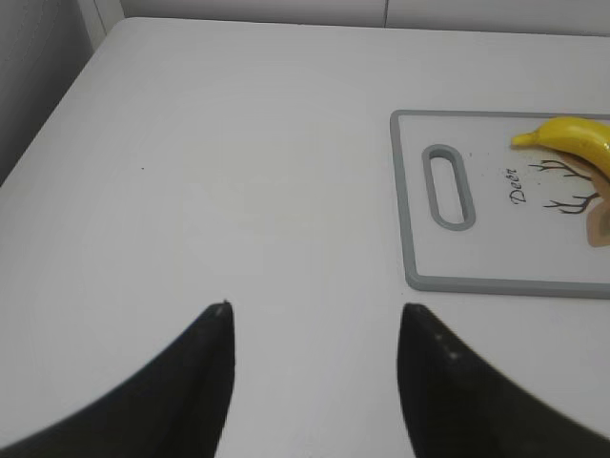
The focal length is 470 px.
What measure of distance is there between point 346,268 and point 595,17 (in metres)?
0.527

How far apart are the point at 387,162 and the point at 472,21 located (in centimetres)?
31.7

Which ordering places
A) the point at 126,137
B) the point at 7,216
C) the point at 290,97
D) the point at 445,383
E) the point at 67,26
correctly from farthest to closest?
the point at 67,26 > the point at 290,97 > the point at 126,137 > the point at 7,216 > the point at 445,383

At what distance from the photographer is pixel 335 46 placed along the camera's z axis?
24.67 inches

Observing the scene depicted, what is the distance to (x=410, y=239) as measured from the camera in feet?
1.354

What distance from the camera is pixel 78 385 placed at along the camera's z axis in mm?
332

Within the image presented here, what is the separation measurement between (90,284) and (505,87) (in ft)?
1.625

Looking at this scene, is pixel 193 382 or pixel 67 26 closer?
pixel 193 382

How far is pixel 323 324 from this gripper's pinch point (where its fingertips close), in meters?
0.248

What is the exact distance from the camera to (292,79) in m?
0.578

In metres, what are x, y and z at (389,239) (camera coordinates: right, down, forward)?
(0.073, 0.021, 0.417)

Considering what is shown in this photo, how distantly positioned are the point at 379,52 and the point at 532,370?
0.430m

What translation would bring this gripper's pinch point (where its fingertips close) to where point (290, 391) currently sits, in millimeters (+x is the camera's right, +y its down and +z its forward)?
(-14, 91, 209)

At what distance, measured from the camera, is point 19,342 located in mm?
353

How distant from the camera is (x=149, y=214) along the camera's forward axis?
0.437 meters

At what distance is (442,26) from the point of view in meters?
0.668

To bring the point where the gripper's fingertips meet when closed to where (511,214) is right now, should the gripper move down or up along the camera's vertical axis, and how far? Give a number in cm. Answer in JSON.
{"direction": "up", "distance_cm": 3.4}

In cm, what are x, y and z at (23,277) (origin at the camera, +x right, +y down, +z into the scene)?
(-23.5, 5.1, 39.1)

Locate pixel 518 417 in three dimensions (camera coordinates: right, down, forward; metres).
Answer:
(0.032, 0.030, 0.071)

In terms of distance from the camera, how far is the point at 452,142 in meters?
0.493

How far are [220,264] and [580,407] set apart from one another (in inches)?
11.28

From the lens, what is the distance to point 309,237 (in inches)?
16.48

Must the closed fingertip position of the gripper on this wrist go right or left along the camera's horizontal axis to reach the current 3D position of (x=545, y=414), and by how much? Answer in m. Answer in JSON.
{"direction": "right", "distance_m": 0.034}

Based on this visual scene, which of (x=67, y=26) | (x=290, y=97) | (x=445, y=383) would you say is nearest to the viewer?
(x=445, y=383)

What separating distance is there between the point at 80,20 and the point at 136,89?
0.228m

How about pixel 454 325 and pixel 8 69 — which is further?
pixel 8 69

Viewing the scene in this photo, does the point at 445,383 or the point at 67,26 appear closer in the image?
the point at 445,383
